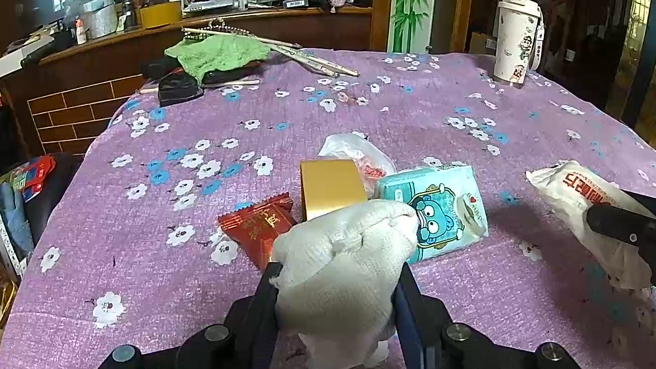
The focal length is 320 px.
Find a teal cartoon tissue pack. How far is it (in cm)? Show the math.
Position in the image: (437, 209)
Edges: (419, 167), (445, 253)
Span in the image = √((445 − 419)² + (253 − 167)²) = 90 px
Real span ≈ 5.9 cm
Distance from the camera = focal length × real span / span in the image = 320 × 5.9 / 90 = 21.0 cm
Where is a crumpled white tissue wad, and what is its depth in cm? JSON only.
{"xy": [345, 253], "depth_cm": 9.8}
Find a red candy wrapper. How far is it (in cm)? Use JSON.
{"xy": [257, 225], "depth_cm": 19.1}
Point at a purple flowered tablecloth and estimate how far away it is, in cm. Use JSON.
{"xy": [184, 285], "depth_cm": 17.8}
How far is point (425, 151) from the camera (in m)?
0.325
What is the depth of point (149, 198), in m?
0.242
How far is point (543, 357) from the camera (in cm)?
6.2
